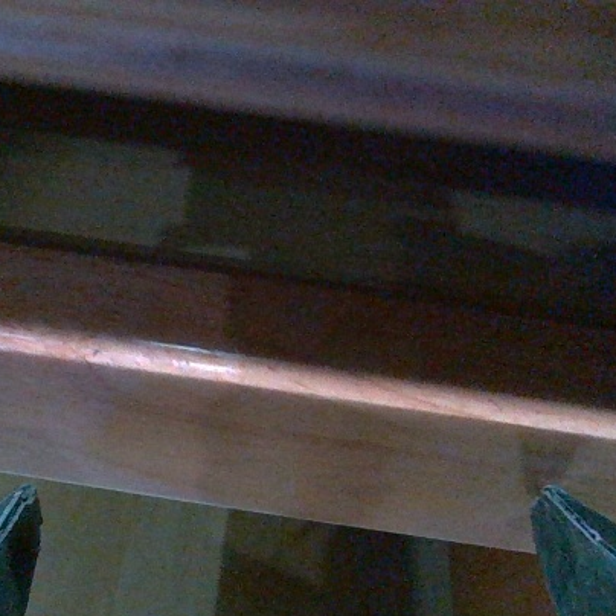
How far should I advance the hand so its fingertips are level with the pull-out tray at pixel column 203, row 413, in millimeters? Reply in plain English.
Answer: Depth-wise, along the approach, the pull-out tray at pixel column 203, row 413 lies in front of the fingers by 8 mm.
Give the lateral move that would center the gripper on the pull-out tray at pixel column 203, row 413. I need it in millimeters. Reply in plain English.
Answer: To be in line with the pull-out tray at pixel column 203, row 413, the fingertips should slide 13 mm to the left.
